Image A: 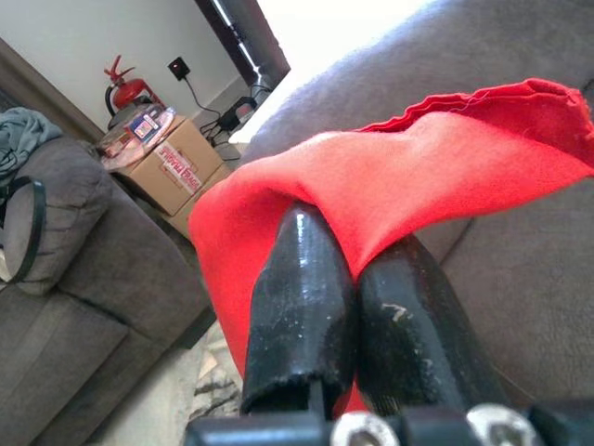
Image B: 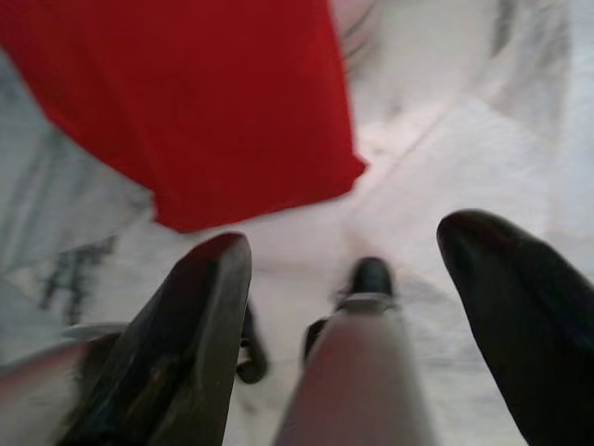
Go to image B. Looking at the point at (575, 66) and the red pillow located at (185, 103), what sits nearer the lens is the red pillow located at (185, 103).
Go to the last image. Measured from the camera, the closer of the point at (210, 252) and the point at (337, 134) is the point at (210, 252).
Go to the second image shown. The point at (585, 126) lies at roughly 574 millimeters from the camera.
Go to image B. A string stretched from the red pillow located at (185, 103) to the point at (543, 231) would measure 554 millimeters.
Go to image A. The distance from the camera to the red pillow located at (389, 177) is 68 millimeters.
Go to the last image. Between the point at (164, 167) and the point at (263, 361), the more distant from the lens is the point at (263, 361).
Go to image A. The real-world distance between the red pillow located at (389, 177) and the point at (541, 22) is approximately 505 millimeters.
